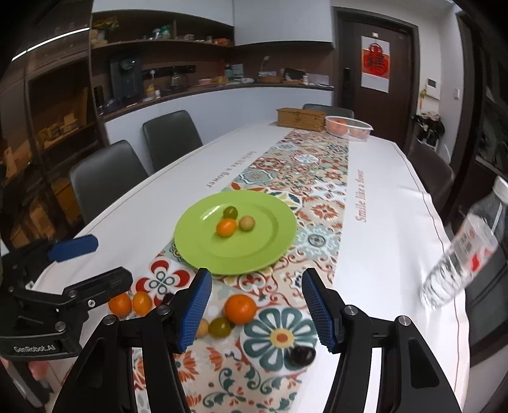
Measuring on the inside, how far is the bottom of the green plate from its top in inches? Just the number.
0.6
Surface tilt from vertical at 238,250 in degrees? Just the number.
89
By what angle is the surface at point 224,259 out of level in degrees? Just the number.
21
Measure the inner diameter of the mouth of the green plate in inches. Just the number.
7.7
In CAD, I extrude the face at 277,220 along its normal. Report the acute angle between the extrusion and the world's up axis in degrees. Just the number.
23
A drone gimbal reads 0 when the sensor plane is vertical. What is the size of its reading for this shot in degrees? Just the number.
36
